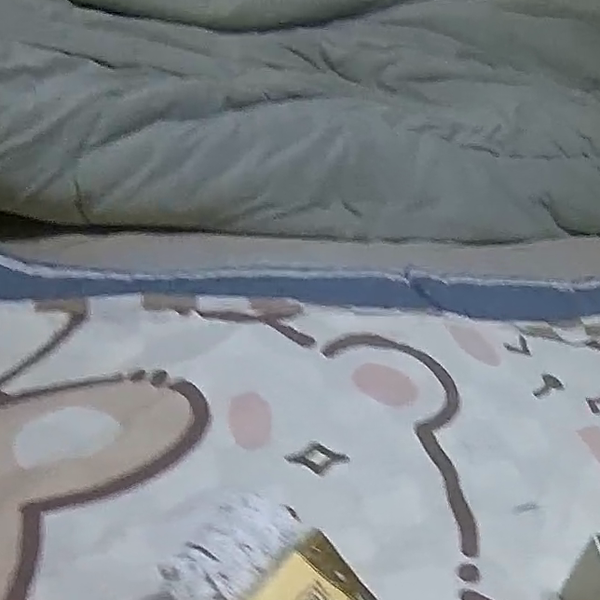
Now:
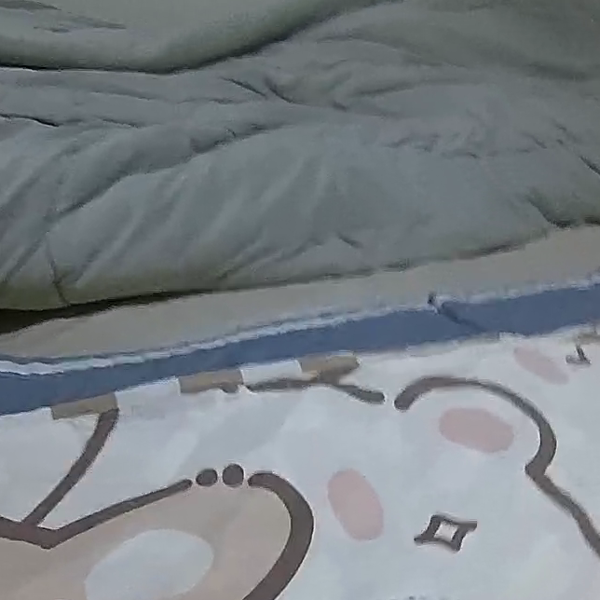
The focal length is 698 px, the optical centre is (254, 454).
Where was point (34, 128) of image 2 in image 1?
[89, 67]
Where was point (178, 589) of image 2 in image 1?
[84, 453]
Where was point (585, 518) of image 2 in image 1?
[454, 478]
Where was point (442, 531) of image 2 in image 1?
[314, 456]
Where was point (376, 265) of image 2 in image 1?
[373, 236]
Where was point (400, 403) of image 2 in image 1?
[327, 350]
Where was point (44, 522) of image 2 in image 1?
[3, 387]
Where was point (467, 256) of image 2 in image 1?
[463, 242]
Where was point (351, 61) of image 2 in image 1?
[408, 46]
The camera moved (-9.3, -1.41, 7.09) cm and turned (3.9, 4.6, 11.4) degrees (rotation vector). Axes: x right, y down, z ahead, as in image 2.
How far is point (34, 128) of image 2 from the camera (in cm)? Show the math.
Match in image 1: (89, 67)
Lens distortion: too large to triangulate
Estimated depth ≈ 56.5 cm
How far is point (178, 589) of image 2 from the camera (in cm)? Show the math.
Match in image 1: (84, 453)
Lens distortion: small
Corrected for the turn = (84, 453) rotated by (-3.9, -4.6, -11.4) degrees = (31, 541)
Disparity in x = 31 - 178 = -147 px
Pixels from centre = 31 - 254 = -223 px
Depth = (focal length × move right - pixels from centre × move ahead) / disparity = (698 × (-9.3) - (-223) × 7.09) / (-147) = (-6491.4 - (-1581.07)) / (-147) = -4910.33 / (-147) = 33.4 cm
